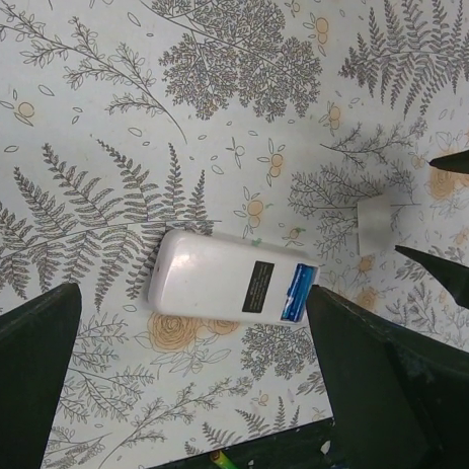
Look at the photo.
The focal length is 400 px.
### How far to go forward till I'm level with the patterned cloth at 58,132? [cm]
10.0 cm

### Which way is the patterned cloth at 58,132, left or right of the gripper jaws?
Left

